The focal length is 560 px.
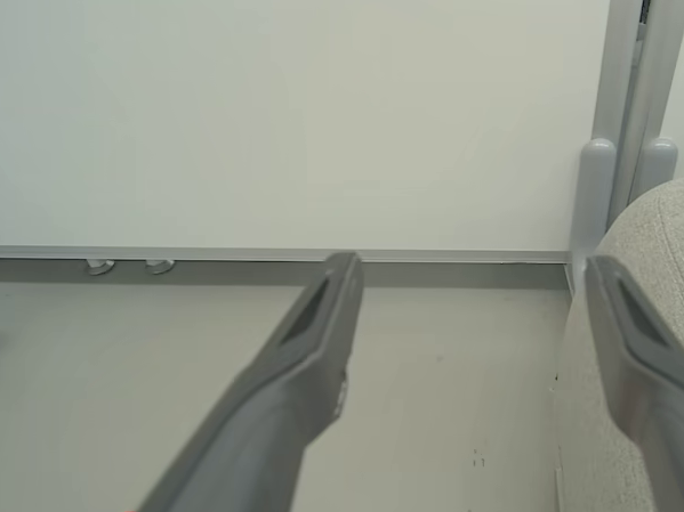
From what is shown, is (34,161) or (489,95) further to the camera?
(34,161)

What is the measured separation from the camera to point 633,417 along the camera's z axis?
79 mm

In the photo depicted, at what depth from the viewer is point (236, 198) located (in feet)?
2.338

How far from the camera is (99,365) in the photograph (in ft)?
2.412

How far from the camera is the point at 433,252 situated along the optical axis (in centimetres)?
70.9

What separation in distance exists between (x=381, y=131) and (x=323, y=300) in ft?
1.787

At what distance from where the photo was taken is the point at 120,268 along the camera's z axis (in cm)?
89.3

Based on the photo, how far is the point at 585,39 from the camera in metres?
0.516

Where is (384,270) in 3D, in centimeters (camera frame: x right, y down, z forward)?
(6.2, 2.2, 80.5)

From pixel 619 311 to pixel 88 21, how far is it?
65.2 cm

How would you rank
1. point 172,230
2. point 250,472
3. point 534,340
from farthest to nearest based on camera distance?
point 172,230, point 534,340, point 250,472

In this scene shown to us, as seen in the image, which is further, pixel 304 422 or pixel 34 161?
pixel 34 161

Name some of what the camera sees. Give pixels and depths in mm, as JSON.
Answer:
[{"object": "metal post", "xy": [648, 42], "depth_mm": 505}]

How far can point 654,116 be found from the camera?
0.544 meters

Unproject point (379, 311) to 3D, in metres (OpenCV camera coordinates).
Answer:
(0.051, 0.074, 0.740)

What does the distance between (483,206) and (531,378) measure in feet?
0.677

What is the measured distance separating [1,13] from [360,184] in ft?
1.330

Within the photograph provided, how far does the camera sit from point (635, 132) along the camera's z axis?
55.9cm
